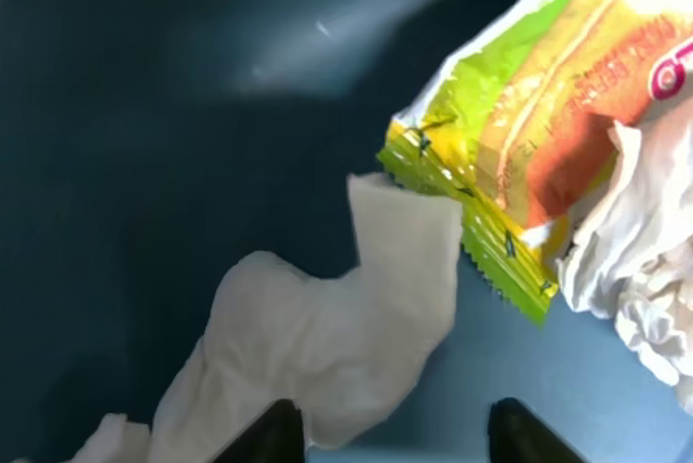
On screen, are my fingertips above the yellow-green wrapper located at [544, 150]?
No.
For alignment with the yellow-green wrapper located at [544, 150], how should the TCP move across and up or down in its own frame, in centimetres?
3.0 centimetres to the right, 4.6 centimetres up.
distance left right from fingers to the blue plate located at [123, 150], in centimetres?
5.5 centimetres to the left.
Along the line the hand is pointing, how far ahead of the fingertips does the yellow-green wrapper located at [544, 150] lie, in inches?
1.0 inches.
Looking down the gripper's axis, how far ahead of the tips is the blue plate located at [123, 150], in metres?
0.032 metres.
